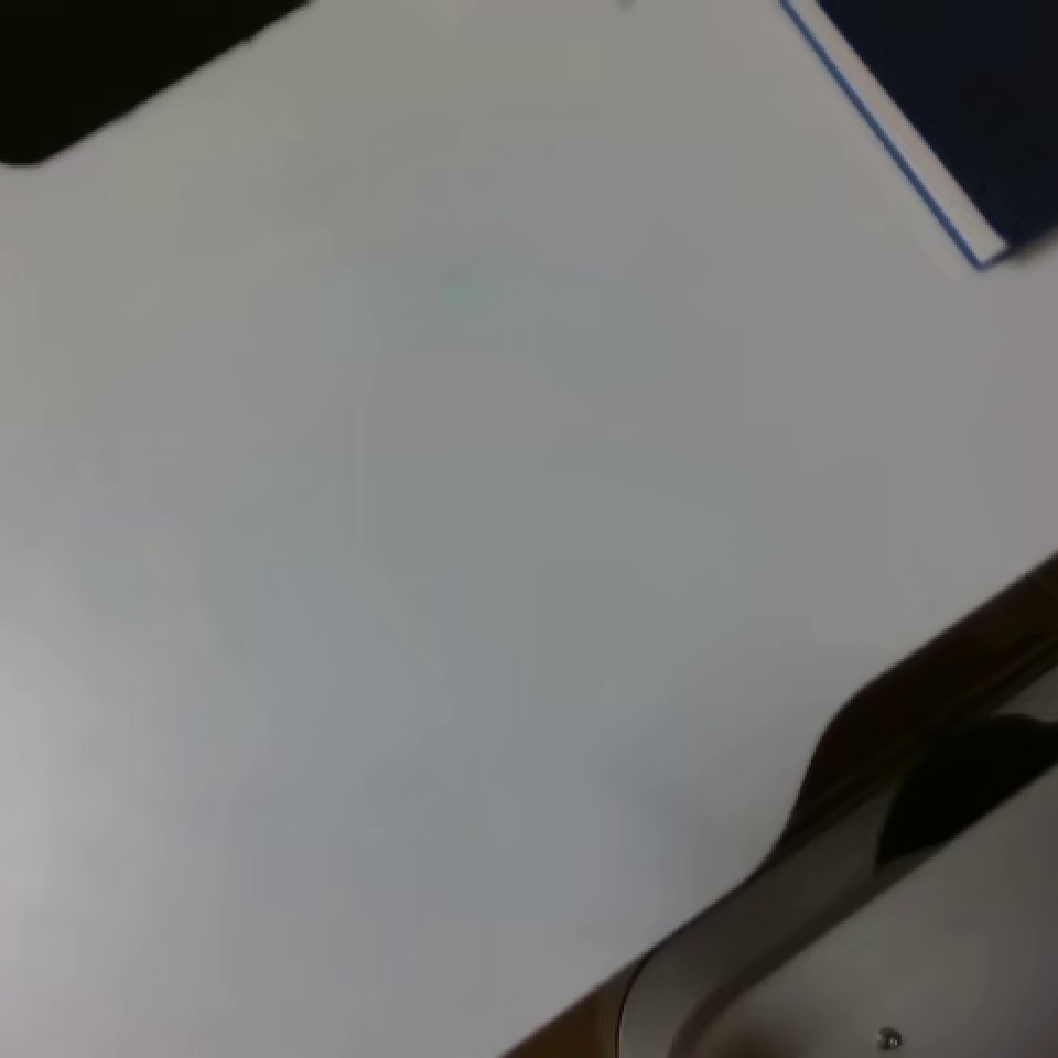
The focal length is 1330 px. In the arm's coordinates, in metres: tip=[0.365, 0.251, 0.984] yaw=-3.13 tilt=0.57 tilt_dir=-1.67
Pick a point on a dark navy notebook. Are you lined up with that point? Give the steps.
Dark navy notebook: at (1021, 109)
Where the gripper would land: (422, 790)
Error right in the picture ≈ 0.180 m
Error up in the picture ≈ 0.201 m
Picture right, in the arm's axes = (cos(yaw), sin(yaw)) = (cos(-3.13), sin(-3.13)) = (-1.000, -0.012)
Picture up, in the arm's axes = (-sin(yaw), cos(yaw)) = (0.012, -1.000)
Move = error right · picture right + error up · picture up = 0.180 · (-1.000, -0.012) + 0.201 · (0.012, -1.000) = (-0.178, -0.203) m
New position = tip + move = (0.365, 0.251) + (-0.178, -0.203) = (0.187, 0.048) m
Distance to move = √((-0.178)² + (-0.203)²) = 0.270 m
Lined up (within 0.02 m)? 0.270 ≥ 0.02, so no
